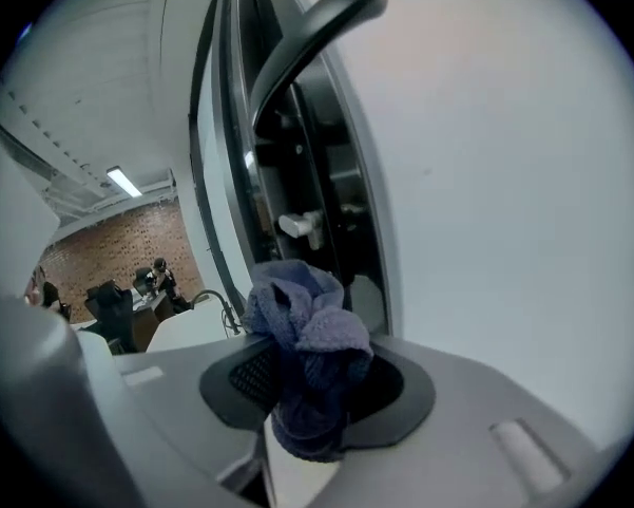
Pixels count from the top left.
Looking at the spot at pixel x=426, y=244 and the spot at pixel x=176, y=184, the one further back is the spot at pixel x=176, y=184.
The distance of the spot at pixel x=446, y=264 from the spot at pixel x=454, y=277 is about 10 millimeters.
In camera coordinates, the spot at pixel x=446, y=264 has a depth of 87 millimeters.
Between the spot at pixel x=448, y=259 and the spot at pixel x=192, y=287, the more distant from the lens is the spot at pixel x=192, y=287.
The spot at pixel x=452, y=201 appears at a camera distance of 74 millimeters.
